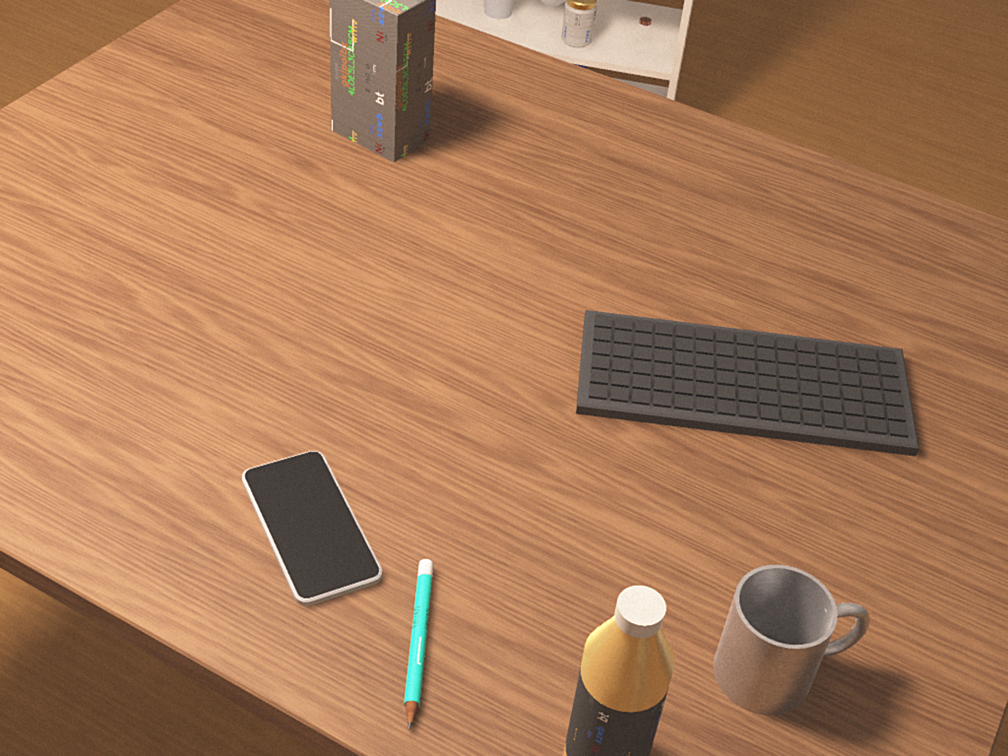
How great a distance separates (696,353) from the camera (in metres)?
1.247

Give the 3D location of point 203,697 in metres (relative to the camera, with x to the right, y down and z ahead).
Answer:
(-0.414, 0.440, 1.871)

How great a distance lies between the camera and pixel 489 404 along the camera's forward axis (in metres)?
1.204

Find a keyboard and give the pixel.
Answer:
(745, 383)

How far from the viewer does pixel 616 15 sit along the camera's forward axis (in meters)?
2.906

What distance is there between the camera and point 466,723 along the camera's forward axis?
0.970 metres

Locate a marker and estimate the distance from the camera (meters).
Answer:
[418, 640], 1.004 meters

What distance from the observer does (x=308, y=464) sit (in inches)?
44.30

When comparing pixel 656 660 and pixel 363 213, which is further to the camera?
pixel 363 213

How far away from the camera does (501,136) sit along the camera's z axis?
59.38 inches

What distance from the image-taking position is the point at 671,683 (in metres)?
1.007

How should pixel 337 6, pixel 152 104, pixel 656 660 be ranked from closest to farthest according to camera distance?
pixel 656 660
pixel 337 6
pixel 152 104

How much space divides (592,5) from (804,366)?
5.449 feet

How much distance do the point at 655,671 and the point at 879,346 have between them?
567mm

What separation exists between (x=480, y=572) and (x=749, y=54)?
2438mm

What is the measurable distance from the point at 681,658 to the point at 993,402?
0.437m

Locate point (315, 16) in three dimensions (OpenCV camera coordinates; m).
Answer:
(-0.231, -0.443, 1.666)

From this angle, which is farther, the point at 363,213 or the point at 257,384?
the point at 363,213

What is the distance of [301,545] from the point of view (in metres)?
1.063
